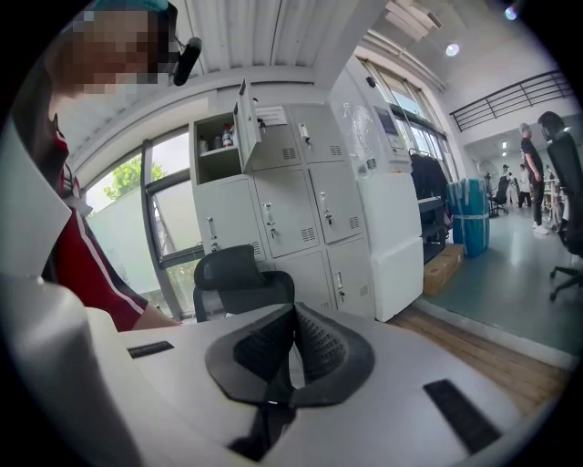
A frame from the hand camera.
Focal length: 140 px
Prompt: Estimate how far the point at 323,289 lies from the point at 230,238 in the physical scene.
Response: 580 millimetres

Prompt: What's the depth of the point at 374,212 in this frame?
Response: 762 millimetres

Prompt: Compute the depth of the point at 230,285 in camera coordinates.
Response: 535 millimetres

